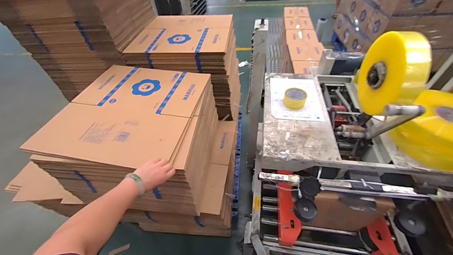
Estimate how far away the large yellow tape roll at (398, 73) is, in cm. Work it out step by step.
Edges: (381, 35), (381, 115)
True span: about 23.7 cm
Apparent span = 115 - 35 = 80 px
Focal length: about 200 px
Distance from the camera = focal length * true span / apparent span = 200 * 23.7 / 80 = 59.2 cm
